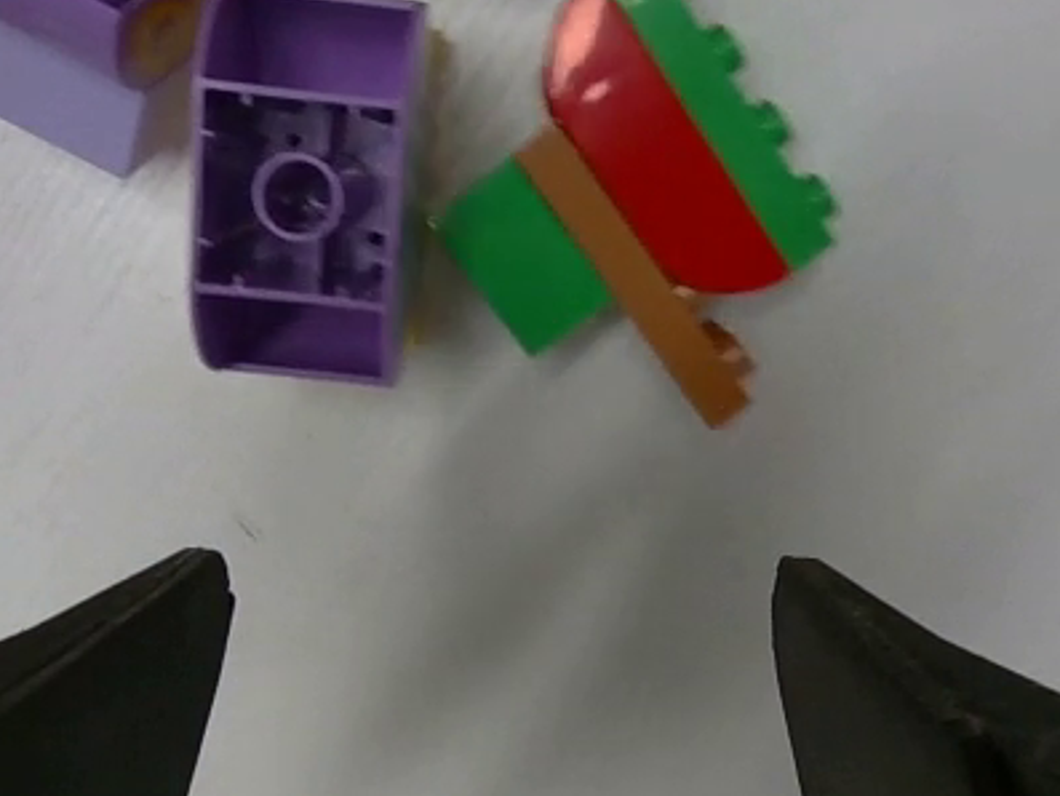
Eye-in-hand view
If the robot must leave behind whichever item appears nearer the top of the photo, which of the small green brick at (503, 231) or the purple lego at (305, 70) does it take?
Options: the purple lego | the small green brick
the small green brick
Rotate this image 180 degrees: would the small green brick at (503, 231) then appear lower than the purple lego at (305, 70)?
Options: no | yes
no
Suppose I rotate this shot 90° clockwise to make it portrait. Will the small green brick at (503, 231) sit lower or higher in the frame than the purple lego at (305, 70)?
Options: higher | lower
lower
In the camera view, does sliding the purple lego at (305, 70) toward the small green brick at (503, 231) mean moving it right or left?
Options: right | left
right
